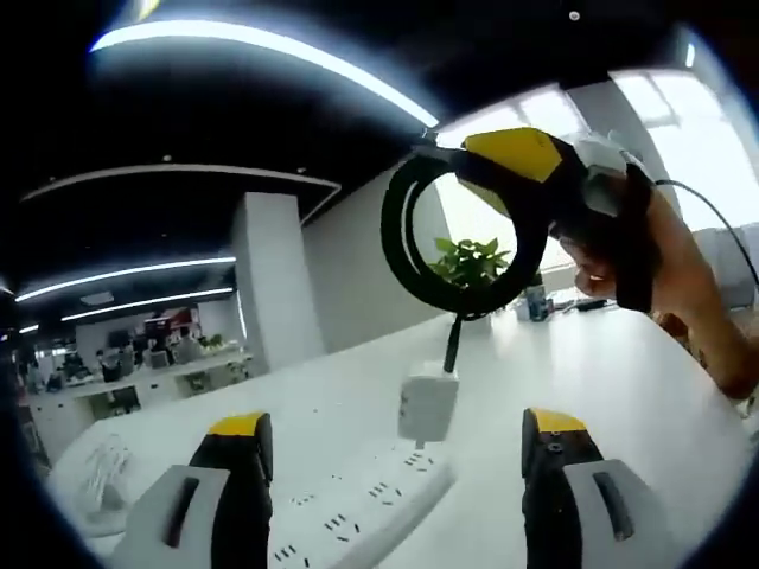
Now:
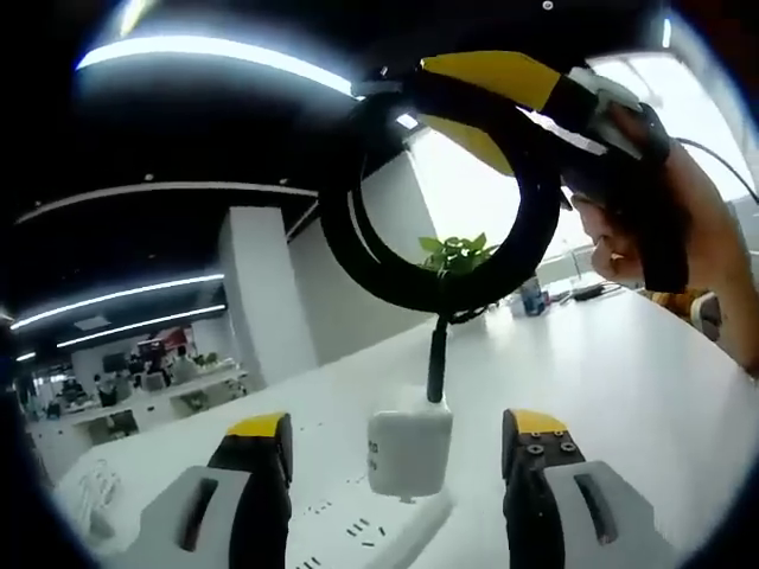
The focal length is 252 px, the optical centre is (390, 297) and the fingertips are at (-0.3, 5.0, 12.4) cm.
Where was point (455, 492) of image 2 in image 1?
[456, 470]
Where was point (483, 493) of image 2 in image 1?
[484, 473]
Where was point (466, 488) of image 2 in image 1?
[469, 469]
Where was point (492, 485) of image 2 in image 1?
[497, 468]
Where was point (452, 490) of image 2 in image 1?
[453, 467]
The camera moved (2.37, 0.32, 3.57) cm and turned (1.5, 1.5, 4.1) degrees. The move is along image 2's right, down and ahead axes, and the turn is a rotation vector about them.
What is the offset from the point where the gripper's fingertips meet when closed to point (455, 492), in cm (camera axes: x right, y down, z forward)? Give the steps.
Match in image 1: (456, 470)
Lens distortion: too large to triangulate
Depth by eye ≈ 15.3 cm
Right of the camera ≈ 5.3 cm
Down from the camera ≈ 15.7 cm
From the fingertips = (right, down, depth) − fingertips = (5.3, 15.7, 15.3) − (-0.3, 5.0, 12.4) = (5.6, 10.7, 2.9) cm
Between the fingers? no
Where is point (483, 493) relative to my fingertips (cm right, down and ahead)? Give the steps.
Match in image 1: (484, 473)
Lens distortion: too large to triangulate
Depth by eye ≈ 14.0 cm
Right of the camera ≈ 7.1 cm
Down from the camera ≈ 15.1 cm
From the fingertips = (right, down, depth) − fingertips = (7.1, 15.1, 14.0) − (-0.3, 5.0, 12.4) = (7.4, 10.1, 1.6) cm
Between the fingers? no
